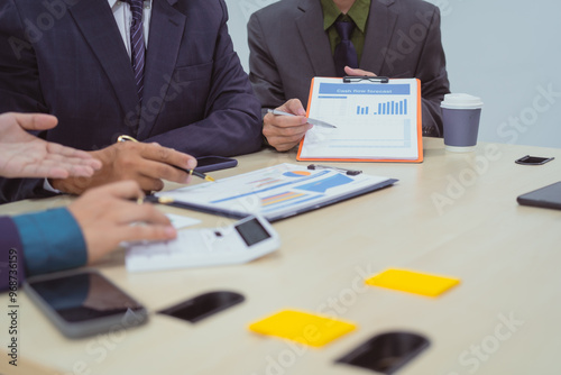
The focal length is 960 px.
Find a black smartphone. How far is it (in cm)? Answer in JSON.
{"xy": [84, 303], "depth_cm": 102.8}
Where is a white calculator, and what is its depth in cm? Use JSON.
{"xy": [205, 247], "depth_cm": 115.3}
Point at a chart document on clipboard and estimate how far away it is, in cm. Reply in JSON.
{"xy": [365, 121], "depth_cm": 169.0}
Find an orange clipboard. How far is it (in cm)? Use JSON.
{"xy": [371, 159], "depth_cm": 162.5}
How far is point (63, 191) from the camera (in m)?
1.43
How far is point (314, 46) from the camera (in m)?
2.19
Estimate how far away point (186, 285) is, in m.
1.09
